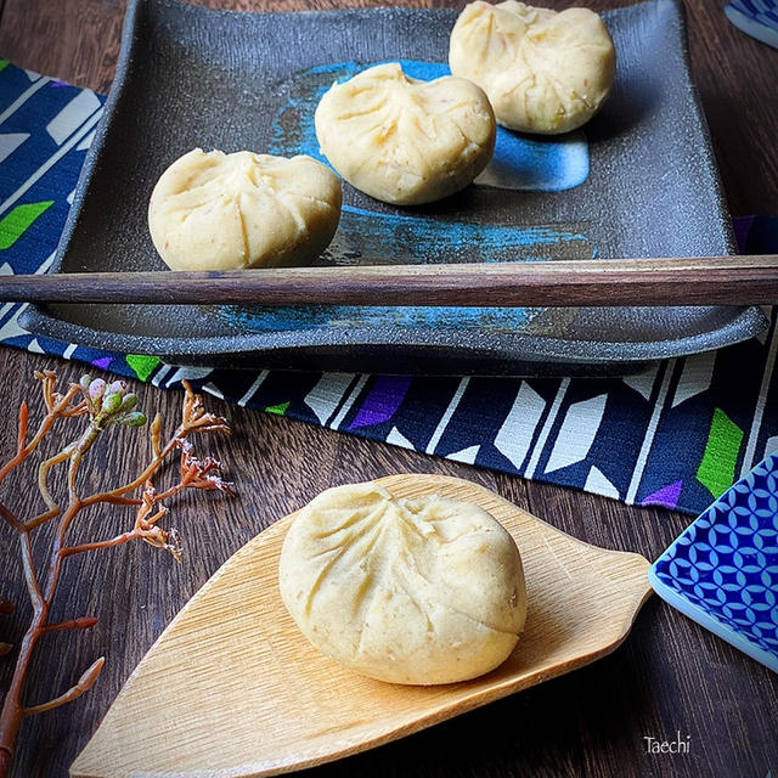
What is the distance between the camera and the steamed bun at column 404, row 585? (in cm)
29.6 cm
is the spot at pixel column 227, row 229 closer than 20 cm to the camera
Return a boolean.
false
Do you think the spot at pixel column 24, row 387 or the spot at pixel column 546, row 564 is closer to the camera?
the spot at pixel column 546, row 564
I want to know how far the spot at pixel column 705, row 428 is from the camera. (in cm)
36.2 cm
